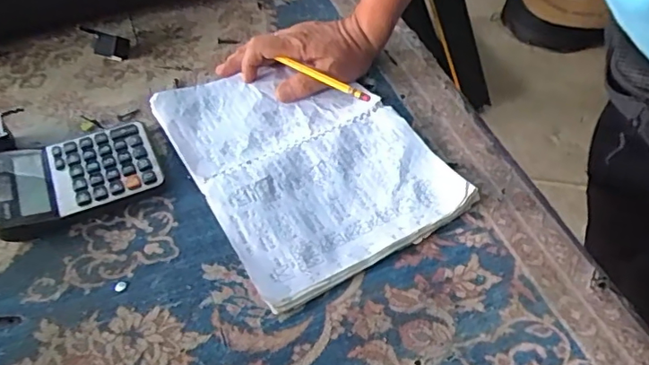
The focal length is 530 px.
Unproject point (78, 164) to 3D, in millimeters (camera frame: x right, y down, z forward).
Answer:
(-228, -15, 513)

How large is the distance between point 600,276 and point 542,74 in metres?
1.558

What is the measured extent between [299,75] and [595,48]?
60.55 inches

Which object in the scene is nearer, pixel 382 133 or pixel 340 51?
pixel 382 133

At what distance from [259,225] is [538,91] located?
155.0cm

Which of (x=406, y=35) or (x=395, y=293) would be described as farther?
(x=406, y=35)

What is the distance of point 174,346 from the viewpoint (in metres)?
0.394

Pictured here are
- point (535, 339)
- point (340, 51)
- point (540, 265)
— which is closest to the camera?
point (535, 339)

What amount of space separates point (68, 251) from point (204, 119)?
186 millimetres

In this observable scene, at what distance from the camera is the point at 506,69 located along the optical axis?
6.132 feet

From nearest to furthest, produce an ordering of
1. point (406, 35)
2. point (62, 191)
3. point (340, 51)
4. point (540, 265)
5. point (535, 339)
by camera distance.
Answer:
point (535, 339)
point (540, 265)
point (62, 191)
point (340, 51)
point (406, 35)

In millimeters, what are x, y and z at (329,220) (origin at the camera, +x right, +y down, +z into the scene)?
(5, 33, 455)

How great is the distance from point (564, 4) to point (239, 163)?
173.5 centimetres

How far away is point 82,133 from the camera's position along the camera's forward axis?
0.556 m

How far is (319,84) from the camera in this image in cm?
57.1

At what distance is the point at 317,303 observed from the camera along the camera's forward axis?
409mm

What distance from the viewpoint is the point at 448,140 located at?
0.516 m

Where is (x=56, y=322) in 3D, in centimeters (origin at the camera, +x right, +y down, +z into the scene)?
(-20.5, 10.8, 41.5)

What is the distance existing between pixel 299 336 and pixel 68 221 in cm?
23.3

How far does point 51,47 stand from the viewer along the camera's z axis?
687 millimetres

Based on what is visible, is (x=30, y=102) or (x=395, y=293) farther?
(x=30, y=102)

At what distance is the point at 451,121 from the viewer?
53.2 centimetres

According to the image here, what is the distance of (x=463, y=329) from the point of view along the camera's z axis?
1.257 ft
